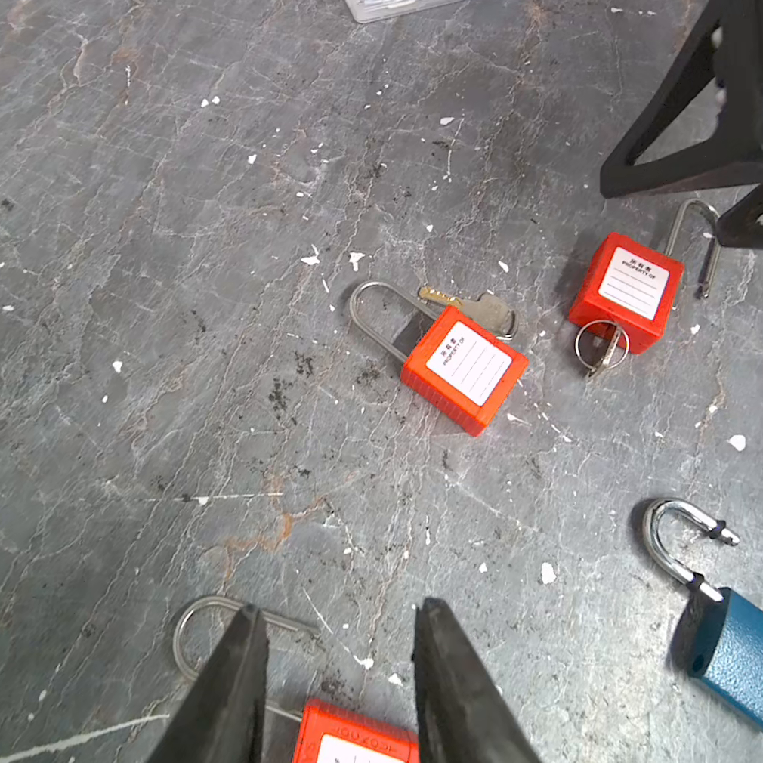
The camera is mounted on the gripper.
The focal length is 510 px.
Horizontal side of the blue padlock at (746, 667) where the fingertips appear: left
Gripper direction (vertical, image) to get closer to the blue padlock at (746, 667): down.
